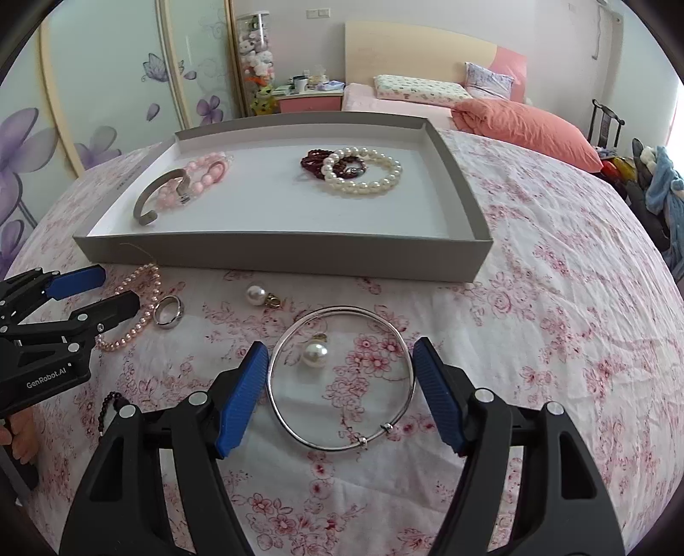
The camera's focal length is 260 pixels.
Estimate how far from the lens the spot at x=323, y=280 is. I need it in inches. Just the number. 5.9
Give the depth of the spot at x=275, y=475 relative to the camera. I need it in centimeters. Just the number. 8.6
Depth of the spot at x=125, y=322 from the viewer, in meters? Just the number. 0.131
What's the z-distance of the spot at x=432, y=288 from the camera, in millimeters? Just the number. 145
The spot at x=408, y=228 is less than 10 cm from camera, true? No.
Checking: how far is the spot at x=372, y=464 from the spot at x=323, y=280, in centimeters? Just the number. 10.0
